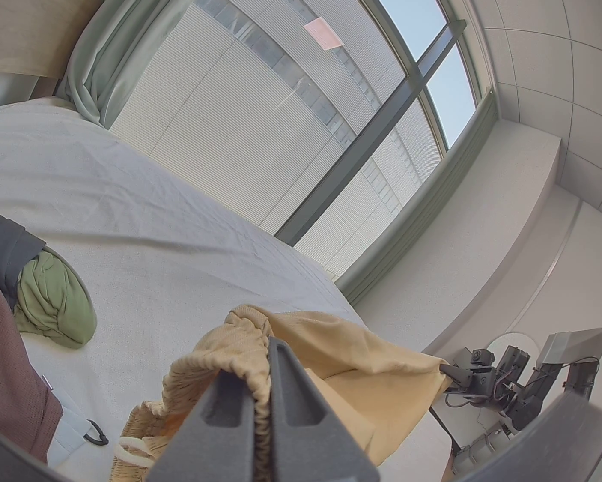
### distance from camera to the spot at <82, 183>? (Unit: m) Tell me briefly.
The spot at <82, 183> is at a depth of 0.358 m.

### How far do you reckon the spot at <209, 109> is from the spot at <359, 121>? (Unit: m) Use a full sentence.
The segment joining the spot at <209, 109> and the spot at <359, 121> has a length of 1.052 m.

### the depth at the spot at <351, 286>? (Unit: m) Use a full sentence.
As far as I can tell, the spot at <351, 286> is 2.024 m from the camera.

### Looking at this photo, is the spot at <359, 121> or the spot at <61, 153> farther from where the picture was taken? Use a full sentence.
Of the two, the spot at <359, 121> and the spot at <61, 153>, the farther is the spot at <359, 121>.

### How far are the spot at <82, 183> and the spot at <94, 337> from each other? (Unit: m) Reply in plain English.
Straight-line distance, the spot at <82, 183> to the spot at <94, 337>: 0.400 m.

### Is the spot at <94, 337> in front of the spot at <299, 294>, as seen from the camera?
Yes.

